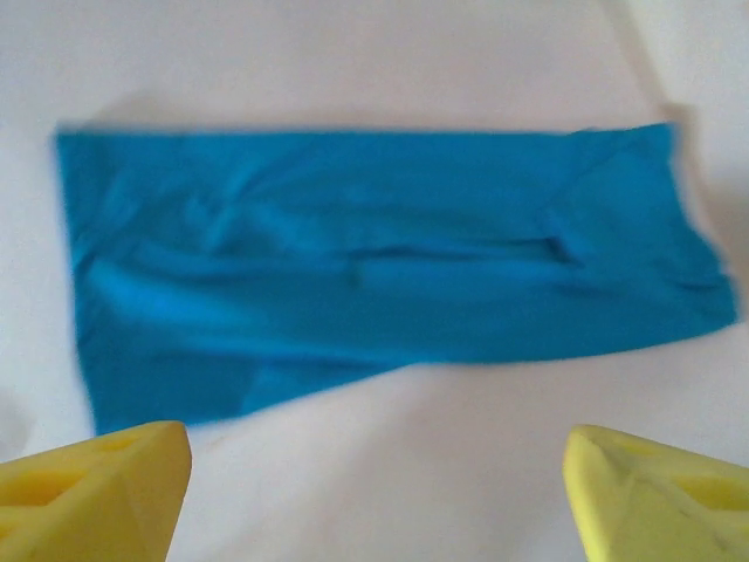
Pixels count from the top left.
The approach-axis offset between the TCP and the blue cloth at pixel 259,269 is 22.0 centimeters.
The left/right gap between the gripper fingers and the blue cloth at pixel 259,269 measures 8.2 centimeters to the left.
